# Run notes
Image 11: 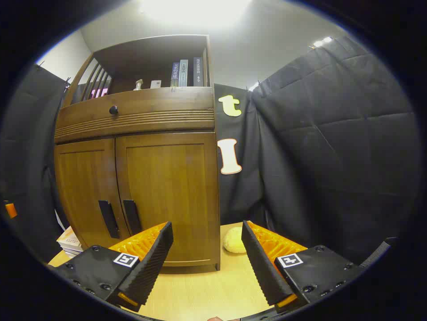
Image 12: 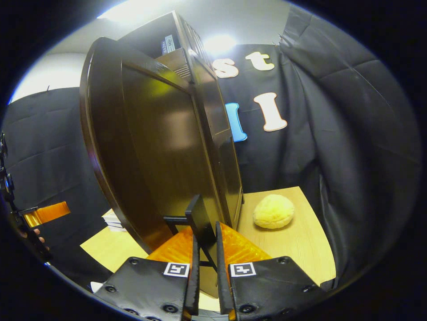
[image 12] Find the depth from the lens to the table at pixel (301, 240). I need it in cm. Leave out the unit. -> 22
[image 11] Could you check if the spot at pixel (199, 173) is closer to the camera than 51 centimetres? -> Yep.
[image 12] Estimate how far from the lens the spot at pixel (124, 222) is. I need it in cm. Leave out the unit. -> 8
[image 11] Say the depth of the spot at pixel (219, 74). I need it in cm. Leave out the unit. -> 125
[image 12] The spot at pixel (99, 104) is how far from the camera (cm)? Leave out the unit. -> 6
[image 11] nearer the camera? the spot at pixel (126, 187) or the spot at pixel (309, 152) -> spot at pixel (126, 187)
